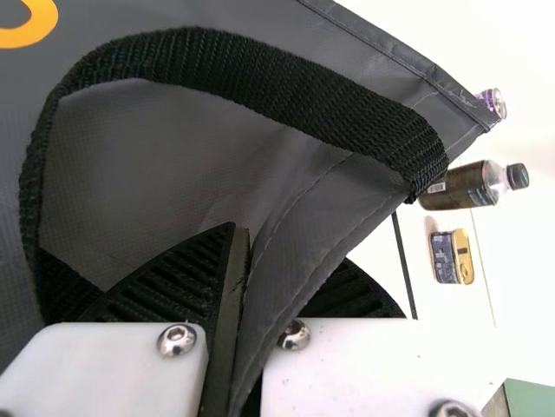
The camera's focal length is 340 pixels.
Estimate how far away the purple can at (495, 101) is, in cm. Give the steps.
Real size ≈ 5.1 cm
Opposite edges: (484, 90), (506, 112)
Size in pixels = sqrt((506 - 484)^2 + (112 - 90)^2) = 31 px
Distance = focal length * real size / size in pixels = 340 * 5.1 / 31 = 55.9 cm
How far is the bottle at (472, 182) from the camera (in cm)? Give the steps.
Real size ≈ 6.9 cm
Opposite edges: (470, 165), (476, 206)
Size in pixels = sqrt((476 - 470)^2 + (206 - 165)^2) = 41 px
Distance = focal length * real size / size in pixels = 340 * 6.9 / 41 = 57.2 cm
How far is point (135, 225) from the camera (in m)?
0.169
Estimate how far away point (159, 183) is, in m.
0.180
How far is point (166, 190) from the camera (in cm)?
18.1
